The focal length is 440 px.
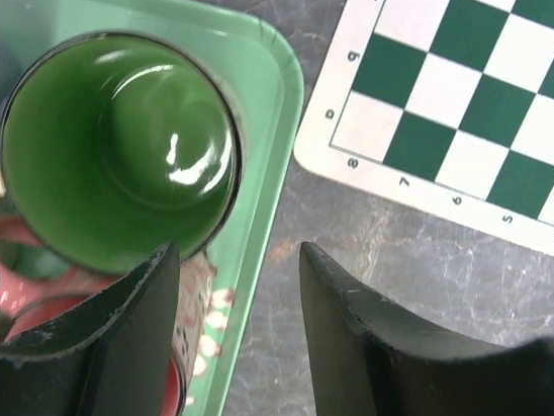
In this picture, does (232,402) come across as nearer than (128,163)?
No

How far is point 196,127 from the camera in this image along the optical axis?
270mm

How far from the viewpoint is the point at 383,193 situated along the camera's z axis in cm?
29.6

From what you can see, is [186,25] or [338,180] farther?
[338,180]

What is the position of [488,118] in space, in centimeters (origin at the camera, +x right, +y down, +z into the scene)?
(13.4, -5.7, 28.6)

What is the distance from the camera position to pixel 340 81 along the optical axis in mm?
276

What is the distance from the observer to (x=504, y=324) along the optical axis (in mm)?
325

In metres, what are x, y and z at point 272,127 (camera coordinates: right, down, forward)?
(-0.004, -0.052, 0.279)

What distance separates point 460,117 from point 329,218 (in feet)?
0.34

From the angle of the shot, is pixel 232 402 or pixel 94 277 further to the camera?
pixel 232 402

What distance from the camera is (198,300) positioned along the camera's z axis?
0.825 ft

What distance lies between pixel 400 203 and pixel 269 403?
18.0 centimetres

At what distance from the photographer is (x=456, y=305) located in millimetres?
320

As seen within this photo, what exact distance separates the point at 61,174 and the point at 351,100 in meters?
0.18

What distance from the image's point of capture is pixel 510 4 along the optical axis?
268 mm

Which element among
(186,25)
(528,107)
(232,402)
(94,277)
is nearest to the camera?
(94,277)

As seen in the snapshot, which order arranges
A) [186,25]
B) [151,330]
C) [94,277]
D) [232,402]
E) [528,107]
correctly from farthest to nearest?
1. [232,402]
2. [528,107]
3. [186,25]
4. [94,277]
5. [151,330]

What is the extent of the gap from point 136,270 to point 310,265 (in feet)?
0.15

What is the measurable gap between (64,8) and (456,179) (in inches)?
10.70

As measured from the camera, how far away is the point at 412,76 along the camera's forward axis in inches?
10.91

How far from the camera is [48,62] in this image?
0.539 feet

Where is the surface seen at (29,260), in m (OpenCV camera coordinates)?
(-0.174, 0.037, 0.295)

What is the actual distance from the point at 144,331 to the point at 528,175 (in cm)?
28.5
